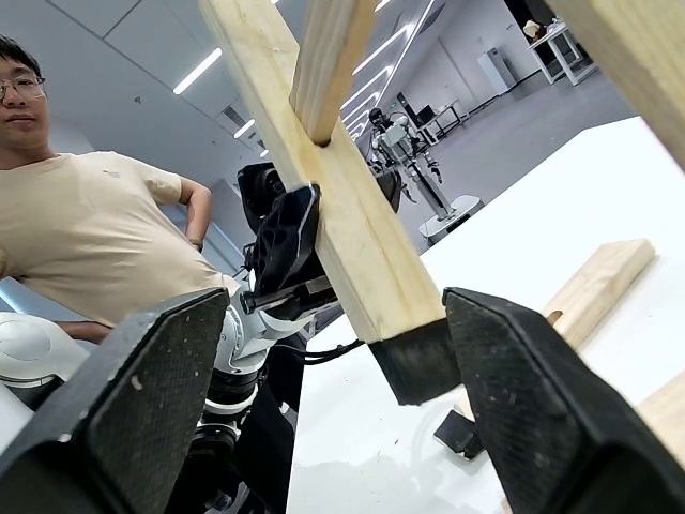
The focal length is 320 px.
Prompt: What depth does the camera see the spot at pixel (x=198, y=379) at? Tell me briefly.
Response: Depth: 8.1 centimetres.

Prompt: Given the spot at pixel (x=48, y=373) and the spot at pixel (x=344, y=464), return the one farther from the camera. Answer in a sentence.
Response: It would be the spot at pixel (x=344, y=464).

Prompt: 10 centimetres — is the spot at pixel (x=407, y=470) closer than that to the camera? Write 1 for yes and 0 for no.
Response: 0

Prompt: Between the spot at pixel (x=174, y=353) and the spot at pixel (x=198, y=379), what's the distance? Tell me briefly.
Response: ~1.5 centimetres

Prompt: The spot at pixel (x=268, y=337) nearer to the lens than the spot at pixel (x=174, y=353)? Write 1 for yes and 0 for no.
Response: 0

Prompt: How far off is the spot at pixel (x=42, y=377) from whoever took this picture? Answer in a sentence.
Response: The camera is 25.2 centimetres from the spot at pixel (x=42, y=377).

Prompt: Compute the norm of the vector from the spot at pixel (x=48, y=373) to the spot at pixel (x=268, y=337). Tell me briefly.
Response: Best guess: 17.2 centimetres.

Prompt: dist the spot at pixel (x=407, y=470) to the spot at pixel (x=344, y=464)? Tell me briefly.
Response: ~7.9 centimetres

